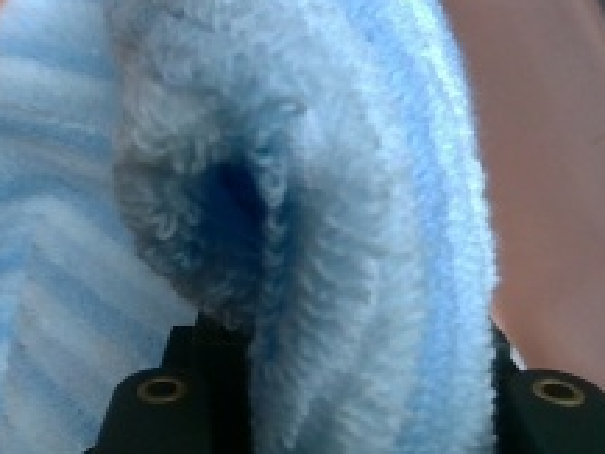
What's the range from the camera to the towel located at (294, 201)? Use centimetres. Number only.
7.0
what depth is the point at (550, 1) at
Use centimetres. Number only.
14.6
Which is nearest the camera out of the point at (299, 79) and the point at (483, 135)?
point at (299, 79)
Report the depth value at the point at (190, 221). Use centimetres. Number only.
7.9
